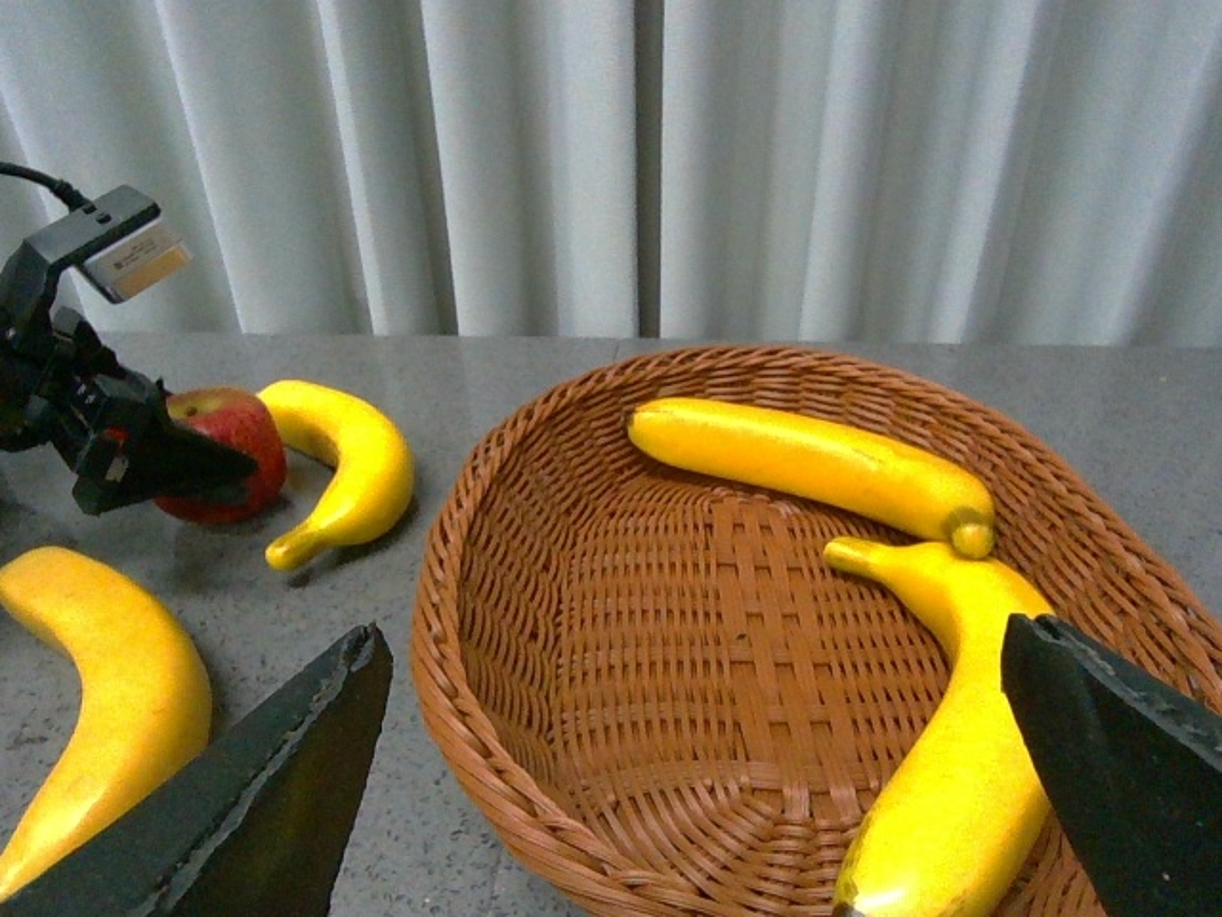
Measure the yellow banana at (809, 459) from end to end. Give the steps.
Actual span ≈ 17.5 cm
Edges: (637, 407), (993, 516)
Span in pixels = √((993 - 637)² + (516 - 407)²) = 372 px
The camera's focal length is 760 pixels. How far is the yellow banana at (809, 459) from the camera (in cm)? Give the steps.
Depth = focal length · actual span / span in pixels = 760 · 17.5 / 372 = 35.8 cm
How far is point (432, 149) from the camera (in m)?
0.591
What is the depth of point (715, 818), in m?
0.235
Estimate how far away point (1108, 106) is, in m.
0.543
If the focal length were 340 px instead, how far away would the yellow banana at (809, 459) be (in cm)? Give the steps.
Depth = focal length · actual span / span in pixels = 340 · 17.5 / 372 = 16.0 cm
